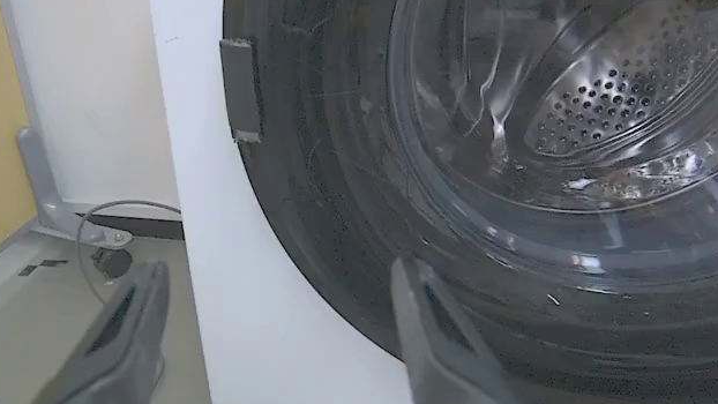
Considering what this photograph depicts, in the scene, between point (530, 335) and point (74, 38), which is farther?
point (74, 38)

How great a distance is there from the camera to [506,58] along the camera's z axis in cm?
39.6

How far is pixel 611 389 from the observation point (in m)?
0.408

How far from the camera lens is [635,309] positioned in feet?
1.312

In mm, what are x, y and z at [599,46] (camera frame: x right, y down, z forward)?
(154, -100, 390)

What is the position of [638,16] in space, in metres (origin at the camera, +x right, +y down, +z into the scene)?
(0.173, -0.115, 0.378)

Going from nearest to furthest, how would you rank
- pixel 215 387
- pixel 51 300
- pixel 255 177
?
pixel 255 177
pixel 215 387
pixel 51 300

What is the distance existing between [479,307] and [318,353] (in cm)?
15.1

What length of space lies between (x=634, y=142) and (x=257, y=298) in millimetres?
302

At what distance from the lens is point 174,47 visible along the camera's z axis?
368mm

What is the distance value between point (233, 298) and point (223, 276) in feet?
0.075

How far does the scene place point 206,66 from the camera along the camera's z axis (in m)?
0.370

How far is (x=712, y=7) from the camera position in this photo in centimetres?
36.9

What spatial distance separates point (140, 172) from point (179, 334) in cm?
36.0

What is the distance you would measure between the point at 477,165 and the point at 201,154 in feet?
0.659

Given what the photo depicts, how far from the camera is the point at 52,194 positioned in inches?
40.94

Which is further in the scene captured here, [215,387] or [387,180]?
[215,387]

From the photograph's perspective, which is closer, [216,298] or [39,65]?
[216,298]

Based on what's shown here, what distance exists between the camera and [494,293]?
0.408 meters

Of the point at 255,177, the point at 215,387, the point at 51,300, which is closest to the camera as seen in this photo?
the point at 255,177

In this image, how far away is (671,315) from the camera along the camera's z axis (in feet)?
1.292

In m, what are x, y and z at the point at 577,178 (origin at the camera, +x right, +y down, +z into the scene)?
(0.156, -0.016, 0.430)

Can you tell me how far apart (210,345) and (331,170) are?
224mm
